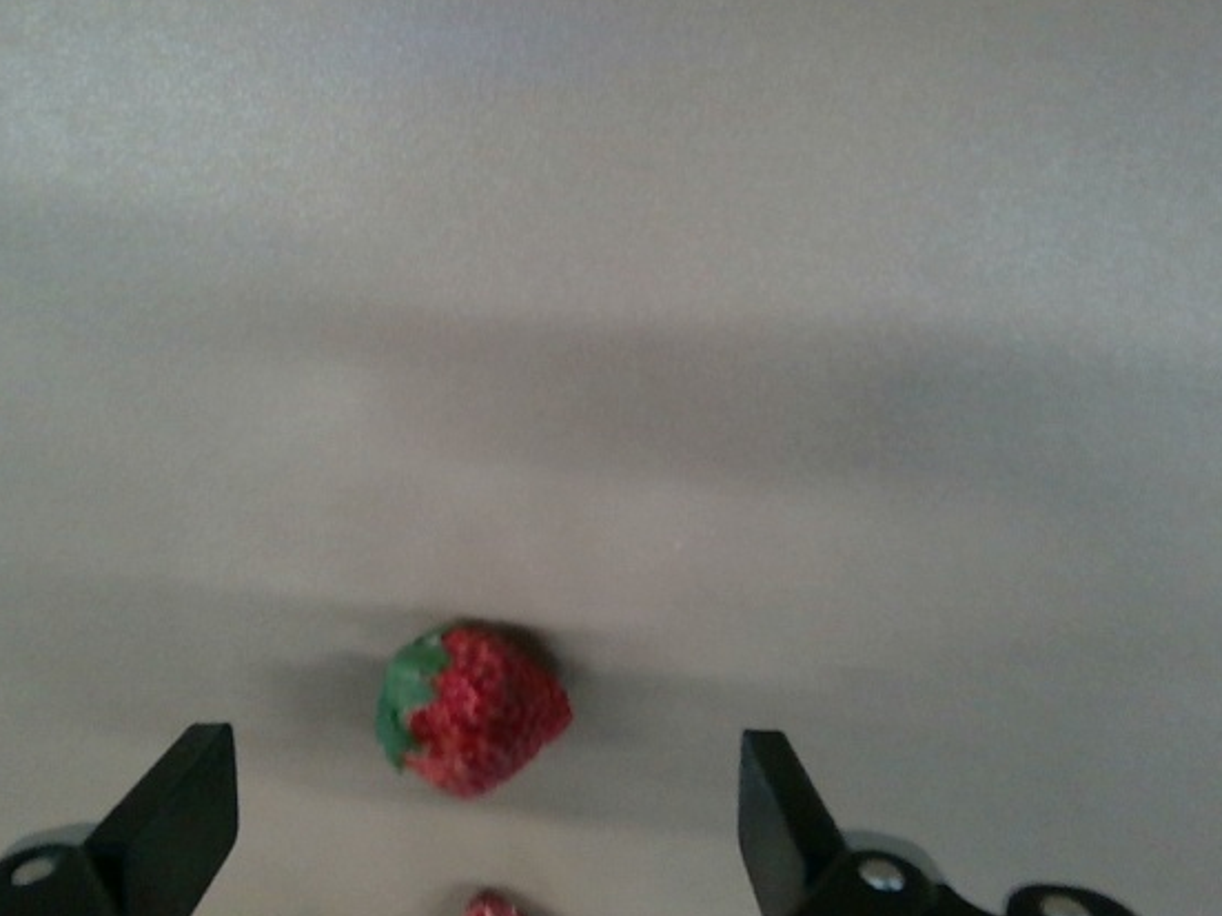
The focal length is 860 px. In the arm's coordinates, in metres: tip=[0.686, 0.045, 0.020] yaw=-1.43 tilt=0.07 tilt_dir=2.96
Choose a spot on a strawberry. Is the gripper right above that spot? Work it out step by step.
Strawberry: pixel (471, 706)
Going straight down, the gripper lands at: (496, 748)
Offset right in the image ~ -0.004 m
Offset up in the image ~ 0.009 m
Image right, in the arm's axes = (cos(yaw), sin(yaw)) = (cos(-1.43), sin(-1.43)) = (0.140, -0.990)
Image up, in the arm's axes = (-sin(yaw), cos(yaw)) = (0.990, 0.140)
Move = offset right * image right + offset up * image up = -0.004 * (0.140, -0.990) + 0.009 * (0.990, 0.140) = (0.008, 0.005) m
Target = tip + move = (0.686, 0.045) + (0.008, 0.005) = (0.694, 0.050) m
Distance to move = sqrt(0.008**2 + 0.005**2) = 0.009 m
Lined up (within 0.02 m)? 0.009 < 0.02, so yes
